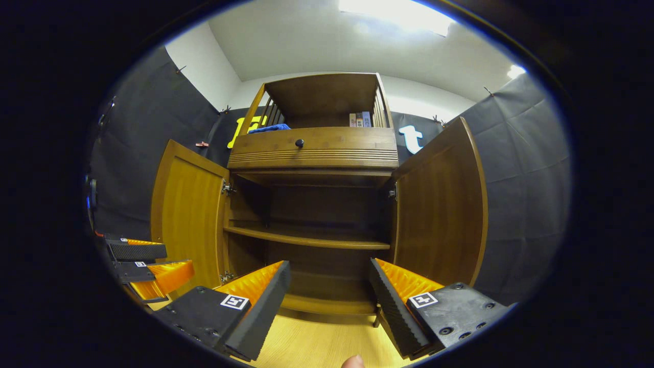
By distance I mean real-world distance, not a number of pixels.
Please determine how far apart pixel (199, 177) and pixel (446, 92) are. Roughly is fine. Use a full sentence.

A straight line from pixel (199, 177) to pixel (446, 92) would be 316 centimetres long.

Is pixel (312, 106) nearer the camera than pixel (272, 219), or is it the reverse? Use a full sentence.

Of pixel (312, 106) and pixel (272, 219), the camera is closer to pixel (272, 219).

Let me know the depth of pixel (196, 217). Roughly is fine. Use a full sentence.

In this image, the depth of pixel (196, 217) is roughly 33 centimetres.

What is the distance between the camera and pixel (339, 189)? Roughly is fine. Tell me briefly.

Along the camera's viewing axis, pixel (339, 189) is 74 centimetres out.

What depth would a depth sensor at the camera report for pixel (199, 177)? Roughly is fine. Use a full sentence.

Seen from the camera, pixel (199, 177) lies at a depth of 34 centimetres.

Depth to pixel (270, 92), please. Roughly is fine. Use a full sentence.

The estimated depth of pixel (270, 92) from the camera is 77 centimetres.

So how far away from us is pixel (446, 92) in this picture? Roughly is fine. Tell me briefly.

From the lens, pixel (446, 92) is about 171 centimetres away.

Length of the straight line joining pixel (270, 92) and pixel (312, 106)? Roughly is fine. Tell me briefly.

The distance from pixel (270, 92) to pixel (312, 106) is 28 centimetres.

